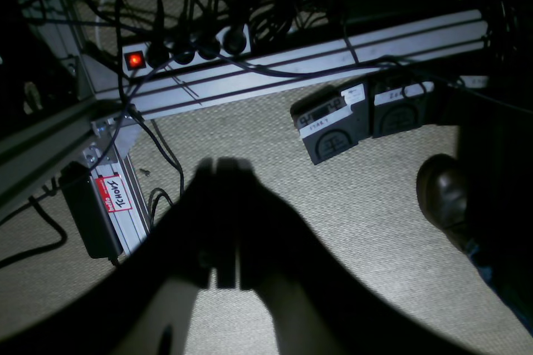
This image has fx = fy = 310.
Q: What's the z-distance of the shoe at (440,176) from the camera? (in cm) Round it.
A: 62 cm
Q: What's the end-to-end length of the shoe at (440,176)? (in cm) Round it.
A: 19 cm
